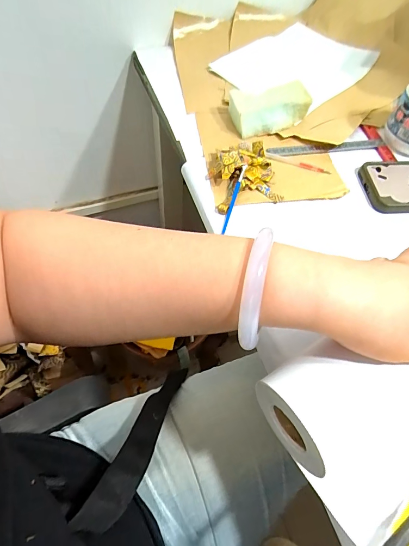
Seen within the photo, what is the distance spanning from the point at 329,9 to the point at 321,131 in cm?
27.6

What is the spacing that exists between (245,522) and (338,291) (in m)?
0.325

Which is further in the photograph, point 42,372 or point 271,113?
point 42,372

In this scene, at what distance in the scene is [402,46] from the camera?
20.43 inches

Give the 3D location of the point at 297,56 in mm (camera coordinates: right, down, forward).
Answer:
(159, -369, 560)

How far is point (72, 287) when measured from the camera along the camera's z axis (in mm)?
221

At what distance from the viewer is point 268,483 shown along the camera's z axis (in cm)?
37.4

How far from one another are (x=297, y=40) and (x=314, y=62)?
50 millimetres

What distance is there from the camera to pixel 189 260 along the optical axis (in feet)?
0.698

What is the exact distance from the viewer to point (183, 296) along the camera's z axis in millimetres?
210

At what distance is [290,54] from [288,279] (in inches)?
20.96

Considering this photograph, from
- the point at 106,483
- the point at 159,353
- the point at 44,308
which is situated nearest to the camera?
the point at 44,308

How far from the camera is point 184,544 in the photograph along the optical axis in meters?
0.331

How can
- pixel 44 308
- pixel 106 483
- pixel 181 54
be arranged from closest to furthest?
1. pixel 44 308
2. pixel 106 483
3. pixel 181 54

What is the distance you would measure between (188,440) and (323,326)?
0.254 meters

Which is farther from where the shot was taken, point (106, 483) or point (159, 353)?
point (159, 353)

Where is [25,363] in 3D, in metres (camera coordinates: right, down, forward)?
(-0.334, 0.169, 0.612)

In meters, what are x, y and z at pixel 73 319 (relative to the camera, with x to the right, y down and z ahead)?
(-0.091, 0.032, 0.228)

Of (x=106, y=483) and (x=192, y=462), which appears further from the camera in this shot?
(x=192, y=462)

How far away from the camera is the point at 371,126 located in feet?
1.561

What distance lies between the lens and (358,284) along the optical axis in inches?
7.84

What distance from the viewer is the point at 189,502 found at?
0.350 metres

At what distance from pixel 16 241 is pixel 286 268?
0.182 meters
